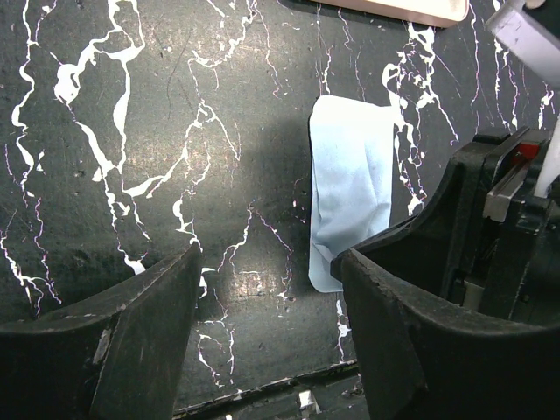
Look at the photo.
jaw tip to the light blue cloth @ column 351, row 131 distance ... 13 cm
